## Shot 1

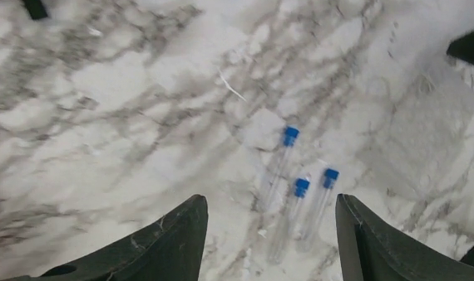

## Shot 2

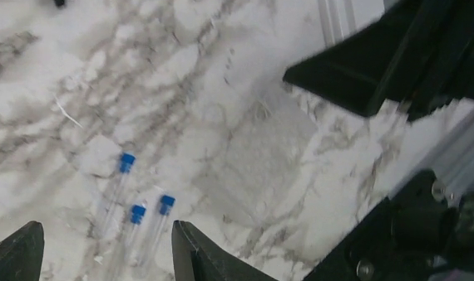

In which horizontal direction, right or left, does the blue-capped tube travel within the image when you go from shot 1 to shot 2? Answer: left
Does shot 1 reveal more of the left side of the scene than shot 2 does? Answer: yes
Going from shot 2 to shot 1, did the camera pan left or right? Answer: left
